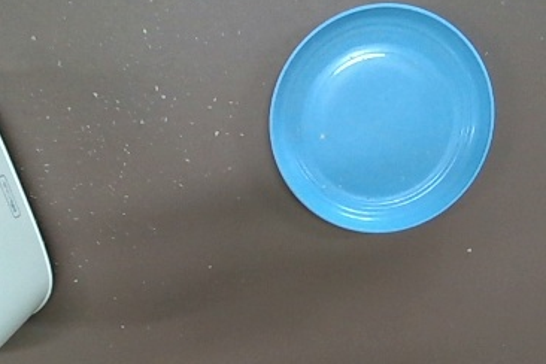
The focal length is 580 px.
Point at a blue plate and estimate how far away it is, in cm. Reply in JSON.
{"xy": [381, 106], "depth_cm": 51.7}
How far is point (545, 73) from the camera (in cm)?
52.5
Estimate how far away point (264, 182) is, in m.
0.542
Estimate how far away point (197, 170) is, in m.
0.534
